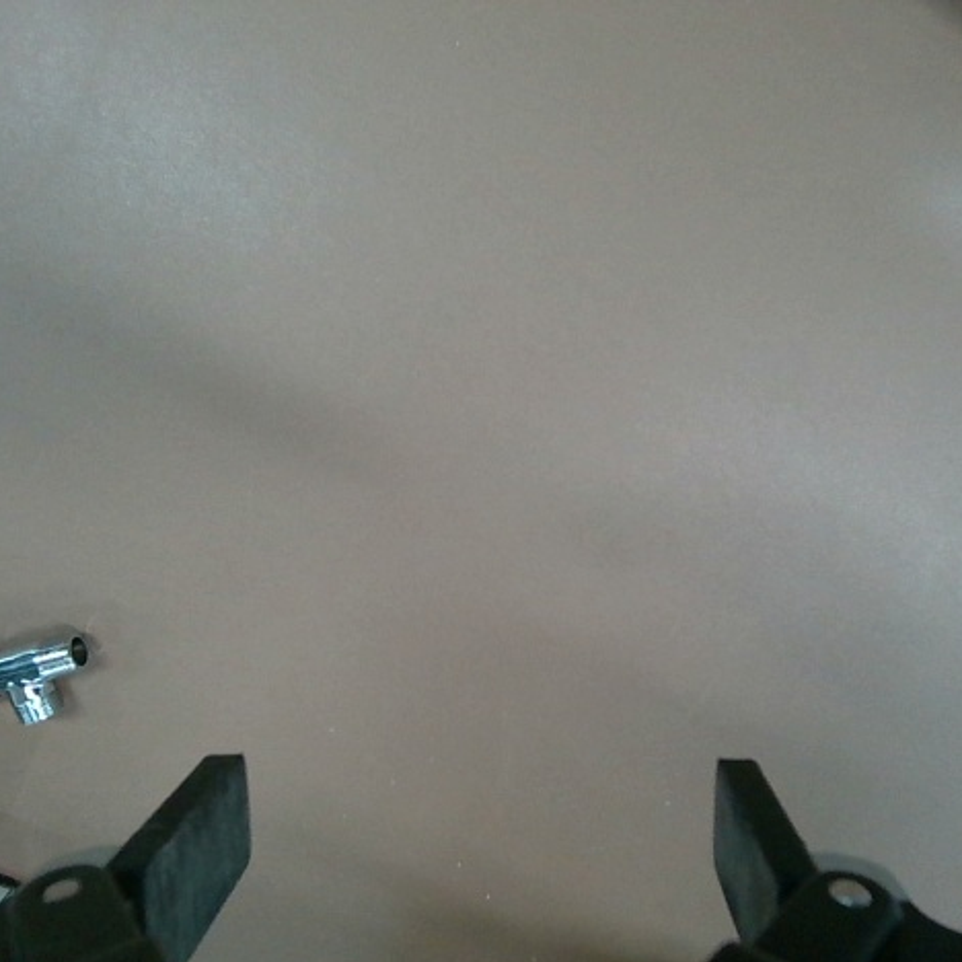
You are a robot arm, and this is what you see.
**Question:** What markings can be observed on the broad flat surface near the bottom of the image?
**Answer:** Tiny pale specks.

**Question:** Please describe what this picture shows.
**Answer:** The picture shows a mostly bare greyish-brown surface with a shiny metal tubular piece at the left edge and two dark gripper fingers at the bottom corners.

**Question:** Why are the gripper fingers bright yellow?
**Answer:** They are not yellow; they are dark, nearly black.

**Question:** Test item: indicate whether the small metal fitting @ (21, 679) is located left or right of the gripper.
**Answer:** The lateral correction needed for the small metal fitting @ (21, 679) is to the left.

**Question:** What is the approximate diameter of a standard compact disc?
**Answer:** A standard compact disc is approximately 12 centimetres in diameter.

